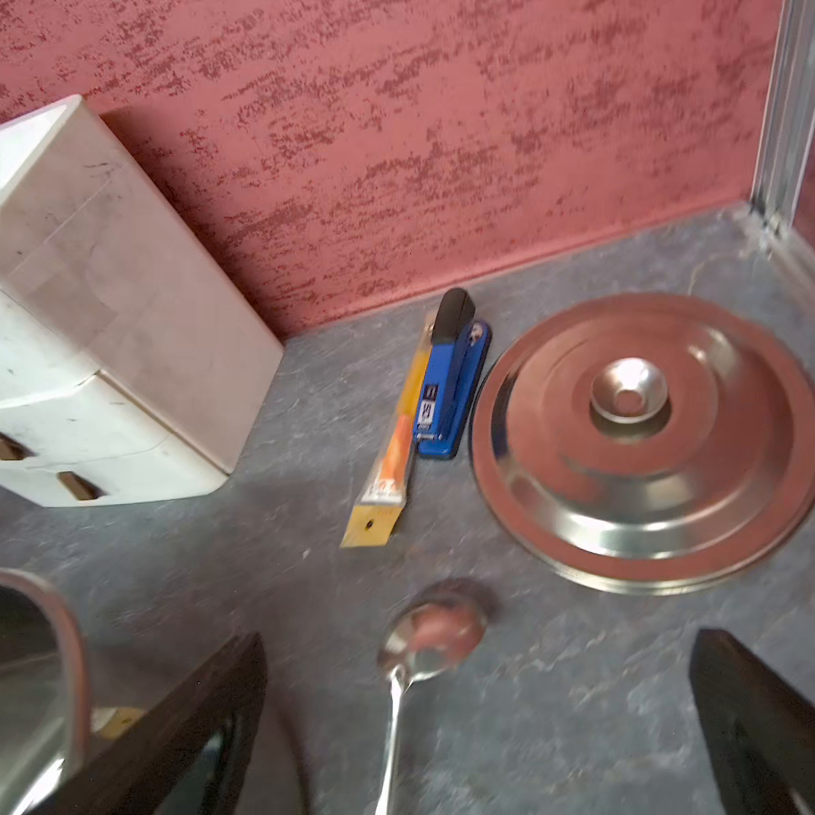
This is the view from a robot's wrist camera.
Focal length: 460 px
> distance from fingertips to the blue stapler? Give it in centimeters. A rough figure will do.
34 cm
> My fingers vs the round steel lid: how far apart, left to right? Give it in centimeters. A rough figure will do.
13 cm to the right
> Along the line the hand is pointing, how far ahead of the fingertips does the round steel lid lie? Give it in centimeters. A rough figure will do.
23 cm
